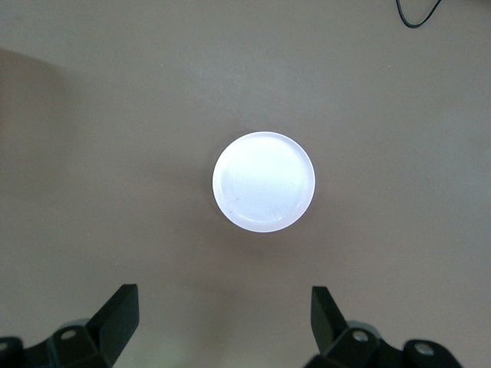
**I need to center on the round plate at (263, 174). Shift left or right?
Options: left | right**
right

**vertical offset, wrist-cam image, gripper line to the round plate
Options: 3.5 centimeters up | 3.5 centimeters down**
3.5 centimeters up

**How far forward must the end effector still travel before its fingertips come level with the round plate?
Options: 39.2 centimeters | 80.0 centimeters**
39.2 centimeters

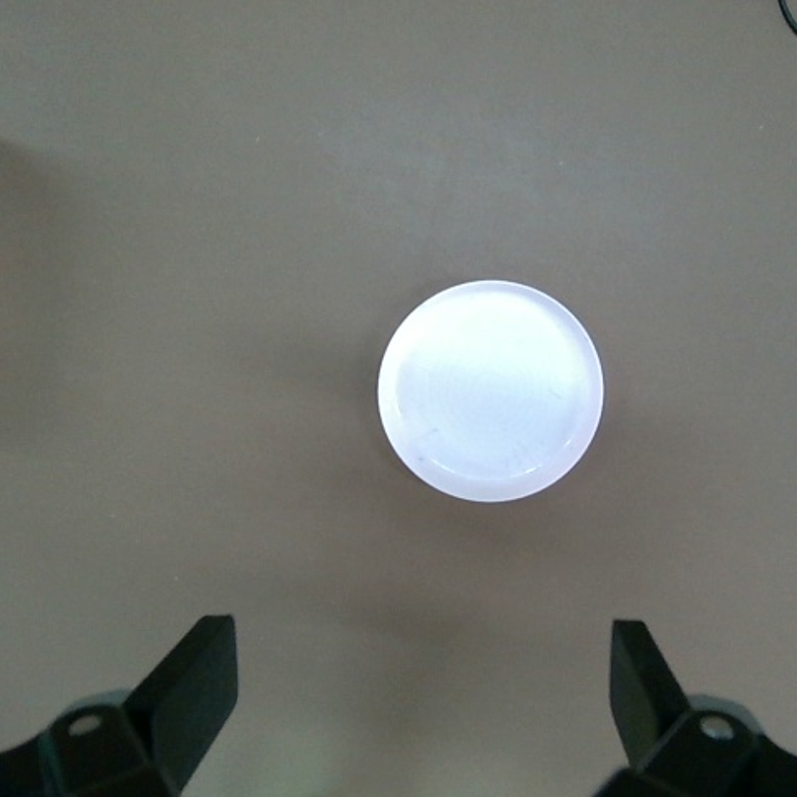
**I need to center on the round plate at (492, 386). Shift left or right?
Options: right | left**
right

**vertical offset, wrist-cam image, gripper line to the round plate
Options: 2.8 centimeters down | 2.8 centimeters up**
2.8 centimeters up

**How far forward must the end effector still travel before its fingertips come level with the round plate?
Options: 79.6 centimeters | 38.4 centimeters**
38.4 centimeters

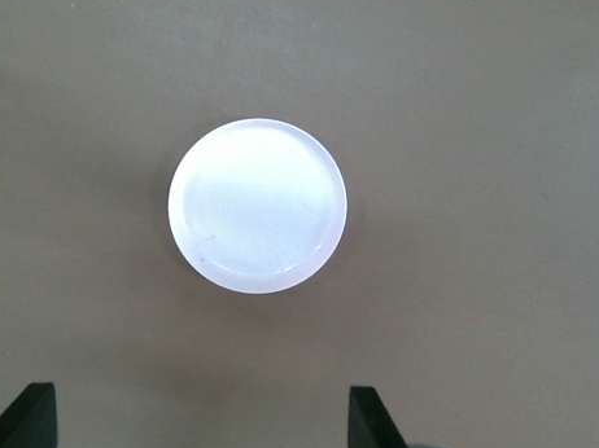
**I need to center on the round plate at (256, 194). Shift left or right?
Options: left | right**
right

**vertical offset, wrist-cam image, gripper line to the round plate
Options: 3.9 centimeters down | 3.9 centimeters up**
3.9 centimeters up

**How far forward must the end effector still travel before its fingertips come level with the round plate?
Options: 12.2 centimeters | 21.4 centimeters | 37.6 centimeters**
37.6 centimeters

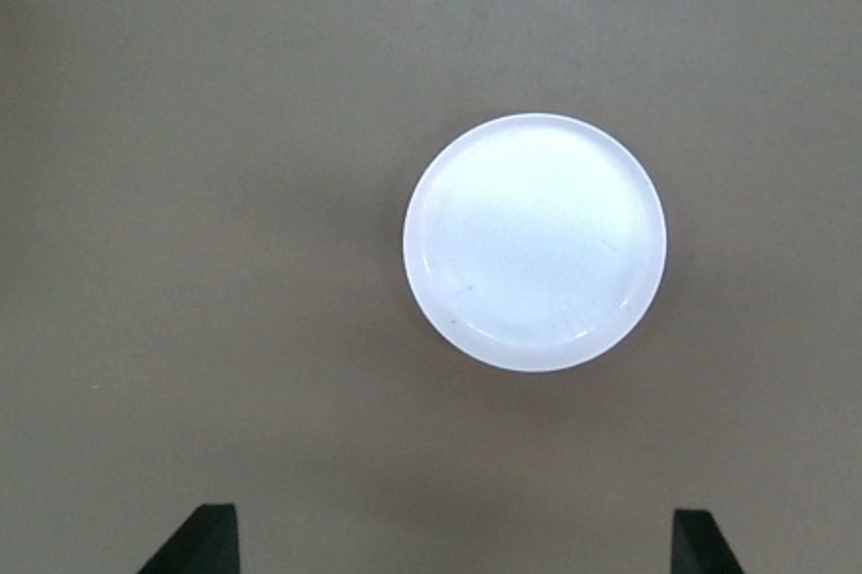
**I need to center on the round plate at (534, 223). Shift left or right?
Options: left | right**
right

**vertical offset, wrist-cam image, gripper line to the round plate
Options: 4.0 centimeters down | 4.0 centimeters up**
4.0 centimeters up

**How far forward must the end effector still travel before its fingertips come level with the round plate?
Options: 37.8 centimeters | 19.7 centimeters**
37.8 centimeters

